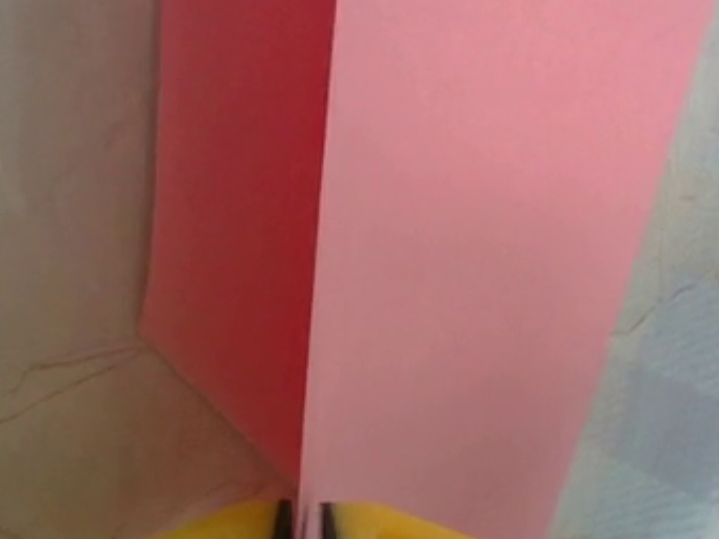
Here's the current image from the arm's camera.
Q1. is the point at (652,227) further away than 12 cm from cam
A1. yep

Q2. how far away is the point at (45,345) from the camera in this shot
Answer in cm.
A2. Somewhere near 7.8 cm.

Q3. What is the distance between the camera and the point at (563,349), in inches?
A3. I'd estimate 6.6 in.

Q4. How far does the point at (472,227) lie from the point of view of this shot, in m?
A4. The point at (472,227) sits about 0.125 m away.

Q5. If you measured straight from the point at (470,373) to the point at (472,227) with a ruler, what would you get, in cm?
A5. That's roughly 2.9 cm.

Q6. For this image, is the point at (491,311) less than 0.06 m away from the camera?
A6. nope

